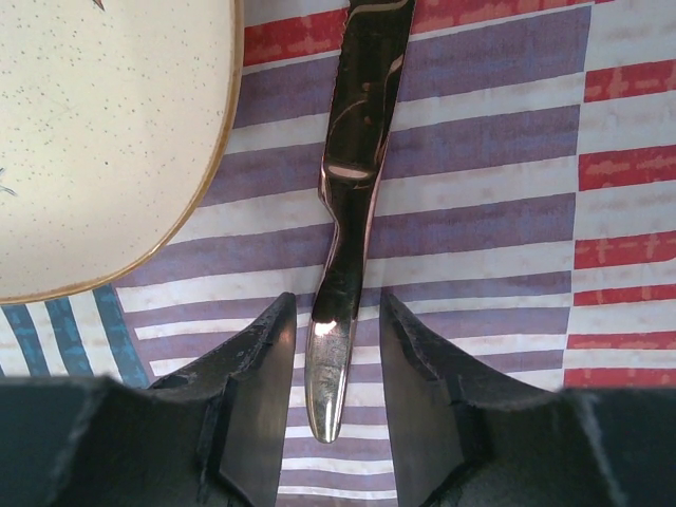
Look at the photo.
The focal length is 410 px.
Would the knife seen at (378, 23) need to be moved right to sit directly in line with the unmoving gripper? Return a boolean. False
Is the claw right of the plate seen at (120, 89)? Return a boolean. True
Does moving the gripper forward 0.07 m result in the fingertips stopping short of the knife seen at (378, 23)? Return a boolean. False
